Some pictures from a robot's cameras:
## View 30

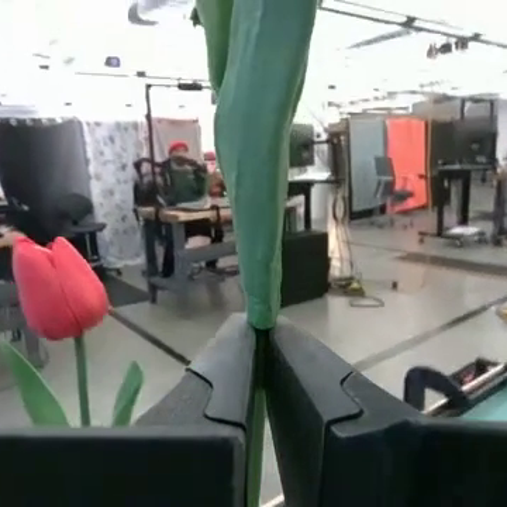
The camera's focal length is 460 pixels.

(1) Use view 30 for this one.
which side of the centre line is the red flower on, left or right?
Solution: left
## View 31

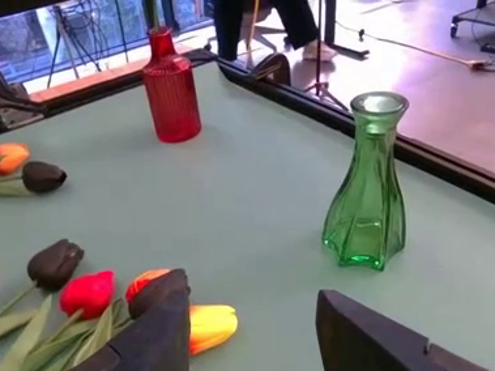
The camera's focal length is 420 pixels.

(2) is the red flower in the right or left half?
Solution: left
